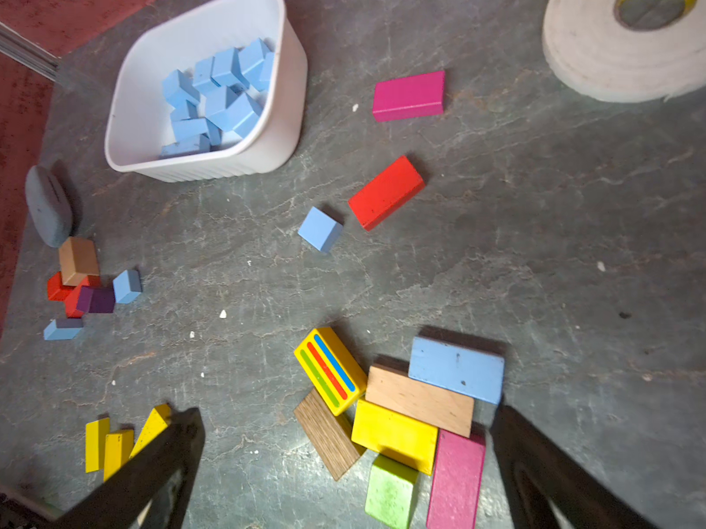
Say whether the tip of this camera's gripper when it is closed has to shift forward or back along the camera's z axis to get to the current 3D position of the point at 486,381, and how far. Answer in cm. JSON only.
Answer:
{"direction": "forward", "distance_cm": 10.4}

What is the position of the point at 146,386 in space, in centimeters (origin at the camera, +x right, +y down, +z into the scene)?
(-24.2, 13.3, 34.2)

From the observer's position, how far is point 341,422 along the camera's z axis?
0.774 feet

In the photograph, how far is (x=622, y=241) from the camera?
196mm

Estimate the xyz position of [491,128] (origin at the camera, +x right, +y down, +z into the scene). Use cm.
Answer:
(11.0, -10.0, 23.8)

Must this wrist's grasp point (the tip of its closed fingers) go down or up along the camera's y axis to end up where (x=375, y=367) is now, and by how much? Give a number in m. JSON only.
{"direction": "down", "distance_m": 0.025}

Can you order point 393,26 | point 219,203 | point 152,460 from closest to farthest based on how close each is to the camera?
point 152,460 → point 393,26 → point 219,203

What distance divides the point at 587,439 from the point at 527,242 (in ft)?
0.392

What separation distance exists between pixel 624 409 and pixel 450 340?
0.103 meters

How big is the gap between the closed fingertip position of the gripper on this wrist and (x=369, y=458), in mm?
168

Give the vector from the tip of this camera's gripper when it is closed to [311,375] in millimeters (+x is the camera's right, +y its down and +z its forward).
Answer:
(-30, 32, 137)

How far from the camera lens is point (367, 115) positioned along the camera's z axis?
28.2cm

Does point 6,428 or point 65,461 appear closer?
point 65,461

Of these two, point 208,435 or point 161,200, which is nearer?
point 208,435

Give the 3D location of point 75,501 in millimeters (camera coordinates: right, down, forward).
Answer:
(-341, 271, 358)

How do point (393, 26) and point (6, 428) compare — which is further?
point (6, 428)

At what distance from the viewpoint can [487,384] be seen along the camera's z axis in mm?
200

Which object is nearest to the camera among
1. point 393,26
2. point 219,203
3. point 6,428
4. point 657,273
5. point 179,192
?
point 657,273

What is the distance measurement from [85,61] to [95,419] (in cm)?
59.1

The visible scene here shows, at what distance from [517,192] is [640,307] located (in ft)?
0.324

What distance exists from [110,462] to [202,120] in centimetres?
37.2

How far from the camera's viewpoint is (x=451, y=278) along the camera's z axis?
0.232 m

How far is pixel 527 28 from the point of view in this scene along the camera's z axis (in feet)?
0.781

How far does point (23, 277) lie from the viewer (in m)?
0.499

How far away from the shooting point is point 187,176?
34.0cm

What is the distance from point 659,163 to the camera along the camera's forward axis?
195mm

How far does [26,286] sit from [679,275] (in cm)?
81.2
